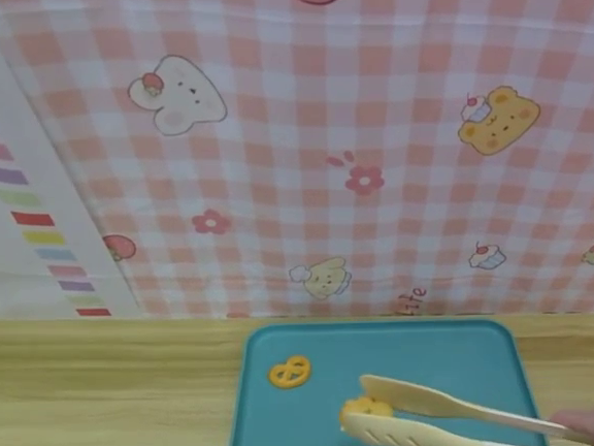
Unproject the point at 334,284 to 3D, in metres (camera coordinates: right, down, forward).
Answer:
(0.043, 0.076, 0.573)

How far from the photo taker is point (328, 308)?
1.982 feet

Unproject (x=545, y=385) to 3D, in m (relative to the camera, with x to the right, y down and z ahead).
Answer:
(0.263, 0.192, 0.500)

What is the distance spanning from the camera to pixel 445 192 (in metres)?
0.476

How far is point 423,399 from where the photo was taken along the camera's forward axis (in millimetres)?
371

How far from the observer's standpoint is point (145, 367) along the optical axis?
58.0 centimetres

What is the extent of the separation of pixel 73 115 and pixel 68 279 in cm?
22.6

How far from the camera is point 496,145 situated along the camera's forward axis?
437 mm

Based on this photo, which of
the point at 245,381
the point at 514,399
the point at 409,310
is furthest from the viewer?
the point at 409,310

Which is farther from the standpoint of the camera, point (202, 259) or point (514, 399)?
point (202, 259)

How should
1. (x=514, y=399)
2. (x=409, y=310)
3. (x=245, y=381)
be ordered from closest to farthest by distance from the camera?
(x=514, y=399) → (x=245, y=381) → (x=409, y=310)

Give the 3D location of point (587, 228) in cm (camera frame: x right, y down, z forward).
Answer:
(29.7, 0.5, 48.9)

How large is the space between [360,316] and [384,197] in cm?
20.7

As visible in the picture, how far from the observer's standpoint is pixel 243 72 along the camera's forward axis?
1.350 feet

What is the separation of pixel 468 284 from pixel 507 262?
55mm

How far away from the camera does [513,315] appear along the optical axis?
23.45 inches

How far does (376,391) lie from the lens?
15.13 inches

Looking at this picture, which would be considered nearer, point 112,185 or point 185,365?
point 112,185

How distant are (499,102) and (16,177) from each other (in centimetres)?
41.2

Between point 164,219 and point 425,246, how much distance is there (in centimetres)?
26.1

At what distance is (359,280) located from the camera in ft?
1.866

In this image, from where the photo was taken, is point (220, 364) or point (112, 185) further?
point (220, 364)

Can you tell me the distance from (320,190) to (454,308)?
25.3 centimetres
